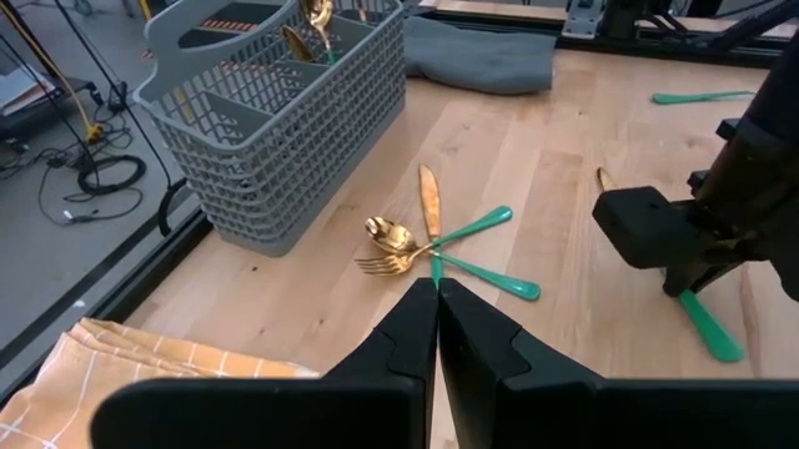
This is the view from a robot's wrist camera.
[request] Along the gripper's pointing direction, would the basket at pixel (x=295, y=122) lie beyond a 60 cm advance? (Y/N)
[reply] N.
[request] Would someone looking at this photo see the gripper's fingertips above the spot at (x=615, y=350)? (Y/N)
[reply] Y.
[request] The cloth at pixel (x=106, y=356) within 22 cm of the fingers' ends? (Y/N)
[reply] N.
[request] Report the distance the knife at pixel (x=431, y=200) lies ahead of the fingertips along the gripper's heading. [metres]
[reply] The approach-axis offset between the TCP and the knife at pixel (x=431, y=200) is 0.321 m.
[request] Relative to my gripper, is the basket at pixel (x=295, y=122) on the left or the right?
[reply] From the hand's current position, the basket at pixel (x=295, y=122) is to the left.
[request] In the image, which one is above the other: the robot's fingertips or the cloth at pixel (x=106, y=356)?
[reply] In the image, the robot's fingertips are above the cloth at pixel (x=106, y=356).
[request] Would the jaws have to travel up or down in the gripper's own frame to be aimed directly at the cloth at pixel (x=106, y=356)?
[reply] To aim directly at the cloth at pixel (x=106, y=356), the end effector must shift, in its own frame, down.
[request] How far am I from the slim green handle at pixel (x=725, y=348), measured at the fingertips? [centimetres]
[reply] The straight-line distance between the gripper tips and the slim green handle at pixel (x=725, y=348) is 31.1 cm.
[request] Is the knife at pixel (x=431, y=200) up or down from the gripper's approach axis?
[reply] In the gripper's frame, the vertical direction toward the knife at pixel (x=431, y=200) is down.
